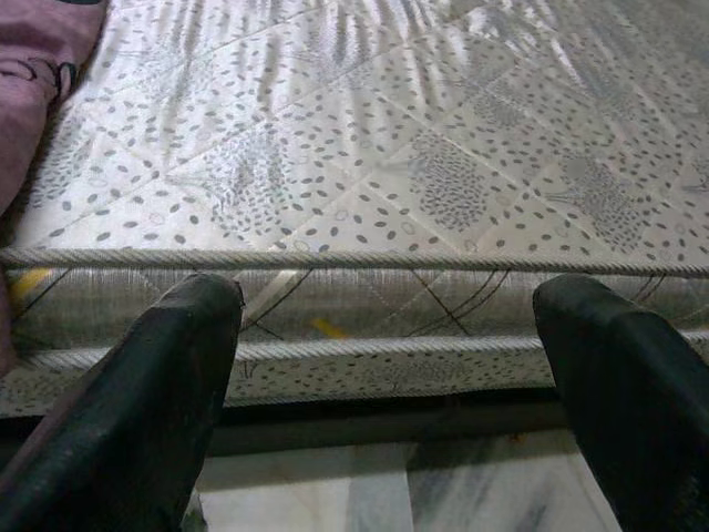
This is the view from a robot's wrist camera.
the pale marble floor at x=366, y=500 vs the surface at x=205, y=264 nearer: The surface at x=205, y=264.
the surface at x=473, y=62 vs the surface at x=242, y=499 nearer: The surface at x=473, y=62.
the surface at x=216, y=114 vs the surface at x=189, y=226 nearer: The surface at x=189, y=226.
